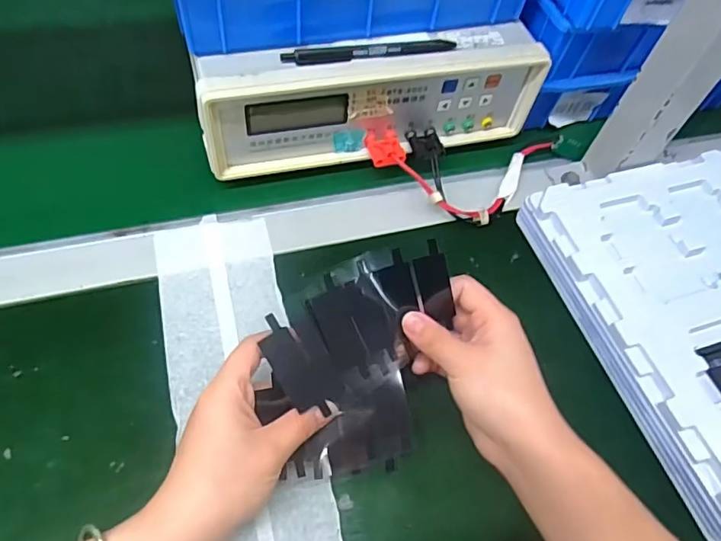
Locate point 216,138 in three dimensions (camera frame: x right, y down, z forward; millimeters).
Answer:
(-111, -102, 413)

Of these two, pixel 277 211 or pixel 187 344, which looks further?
pixel 277 211

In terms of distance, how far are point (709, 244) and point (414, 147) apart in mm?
257

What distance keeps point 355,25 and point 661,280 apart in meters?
0.312

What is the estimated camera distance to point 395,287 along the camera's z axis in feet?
1.108

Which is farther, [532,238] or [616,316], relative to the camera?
[532,238]

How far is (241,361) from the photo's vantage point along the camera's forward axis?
30.9cm

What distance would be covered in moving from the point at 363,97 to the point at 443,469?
0.934ft

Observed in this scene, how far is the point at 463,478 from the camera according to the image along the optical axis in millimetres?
349

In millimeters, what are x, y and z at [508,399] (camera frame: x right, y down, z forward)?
(85, 74, 308)

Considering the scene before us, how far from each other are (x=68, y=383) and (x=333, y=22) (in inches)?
12.77

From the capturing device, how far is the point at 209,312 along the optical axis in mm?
401

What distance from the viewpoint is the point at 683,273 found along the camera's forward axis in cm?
42.8

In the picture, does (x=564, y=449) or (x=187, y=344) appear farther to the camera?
(x=187, y=344)

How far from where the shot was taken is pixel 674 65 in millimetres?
400

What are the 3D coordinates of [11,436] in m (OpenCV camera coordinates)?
(-0.221, 0.105, 0.340)

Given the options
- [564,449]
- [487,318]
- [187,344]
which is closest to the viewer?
[564,449]

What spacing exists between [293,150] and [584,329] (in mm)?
277

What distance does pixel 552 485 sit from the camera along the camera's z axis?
294mm

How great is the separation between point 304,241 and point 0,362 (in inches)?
9.04

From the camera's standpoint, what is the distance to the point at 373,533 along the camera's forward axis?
331mm

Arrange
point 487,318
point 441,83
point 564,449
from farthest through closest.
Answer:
1. point 441,83
2. point 487,318
3. point 564,449

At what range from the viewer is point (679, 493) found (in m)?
0.363
